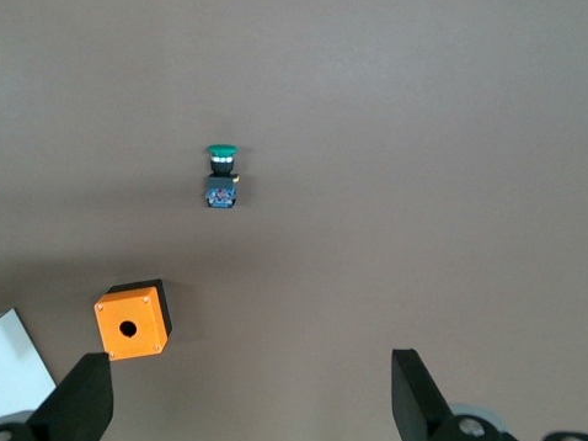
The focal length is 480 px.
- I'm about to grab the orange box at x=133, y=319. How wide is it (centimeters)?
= 8.3
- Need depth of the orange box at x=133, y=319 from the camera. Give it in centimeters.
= 59.8
